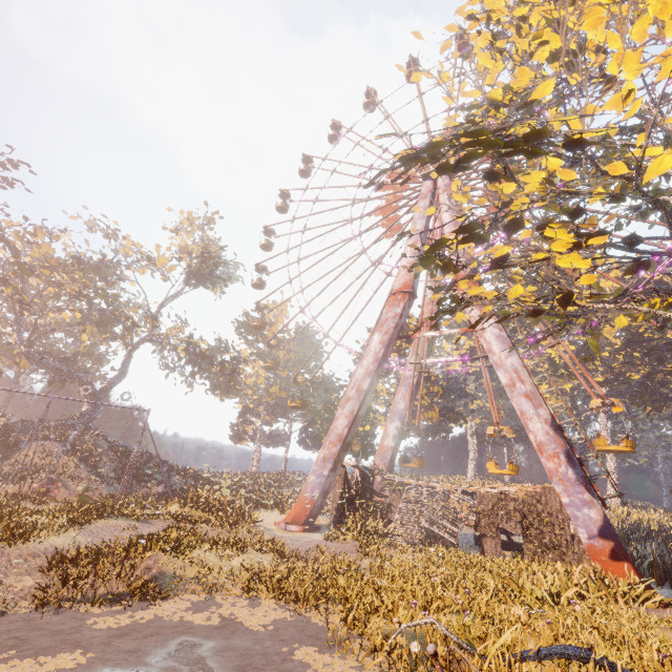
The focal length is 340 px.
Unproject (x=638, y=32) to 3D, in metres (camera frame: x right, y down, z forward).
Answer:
(3.90, -3.91, 4.32)

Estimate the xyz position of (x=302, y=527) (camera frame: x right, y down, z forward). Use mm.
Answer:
(-1873, 10854, 19031)

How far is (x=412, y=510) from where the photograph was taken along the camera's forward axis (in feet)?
60.0

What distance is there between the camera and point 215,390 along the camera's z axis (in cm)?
5741

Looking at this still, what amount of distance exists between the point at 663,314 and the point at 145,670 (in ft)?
41.3

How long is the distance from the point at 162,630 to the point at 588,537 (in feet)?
48.8

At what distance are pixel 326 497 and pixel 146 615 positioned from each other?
533 inches

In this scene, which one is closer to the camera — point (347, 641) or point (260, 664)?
point (260, 664)

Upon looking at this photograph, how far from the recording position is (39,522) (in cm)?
1177

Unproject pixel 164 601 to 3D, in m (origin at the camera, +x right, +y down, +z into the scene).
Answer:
(-4.51, 6.97, 8.83)

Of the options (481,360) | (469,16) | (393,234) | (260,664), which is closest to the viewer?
(260,664)

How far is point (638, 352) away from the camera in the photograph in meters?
36.6

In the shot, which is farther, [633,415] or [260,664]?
[633,415]

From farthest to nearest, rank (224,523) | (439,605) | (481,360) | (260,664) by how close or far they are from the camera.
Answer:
(481,360) > (224,523) > (439,605) > (260,664)

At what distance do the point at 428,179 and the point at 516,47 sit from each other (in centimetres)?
1763

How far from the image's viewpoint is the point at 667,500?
61219mm

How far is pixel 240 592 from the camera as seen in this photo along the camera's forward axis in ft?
32.6

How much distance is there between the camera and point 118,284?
128 feet

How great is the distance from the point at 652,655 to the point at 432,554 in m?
9.39

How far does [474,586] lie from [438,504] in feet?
22.7

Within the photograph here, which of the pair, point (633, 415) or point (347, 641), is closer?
point (347, 641)

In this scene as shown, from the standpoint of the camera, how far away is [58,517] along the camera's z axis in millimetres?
12398

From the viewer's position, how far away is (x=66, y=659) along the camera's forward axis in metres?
5.92
